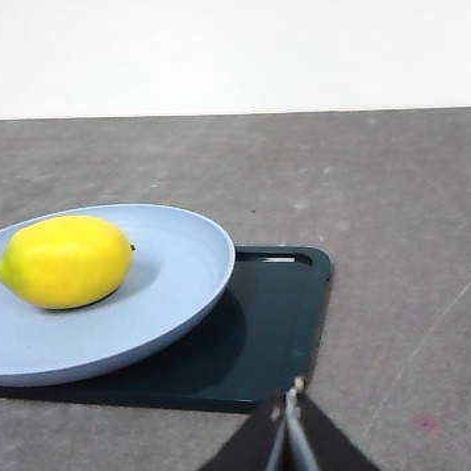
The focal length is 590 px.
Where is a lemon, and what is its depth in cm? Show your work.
Location: (65, 262)
Opposite edges: (64, 216), (64, 309)
Span in pixels = 309 − 216 = 93 px
Real span ≈ 5.6 cm
Distance = focal length × real span ÷ span in pixels = 590 × 5.6 ÷ 93 = 35.5 cm
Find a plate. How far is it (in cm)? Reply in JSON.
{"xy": [171, 287], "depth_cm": 38.7}
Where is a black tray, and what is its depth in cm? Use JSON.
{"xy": [250, 326], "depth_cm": 35.5}
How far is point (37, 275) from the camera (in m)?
0.34
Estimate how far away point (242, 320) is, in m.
0.36
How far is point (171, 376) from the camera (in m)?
0.32
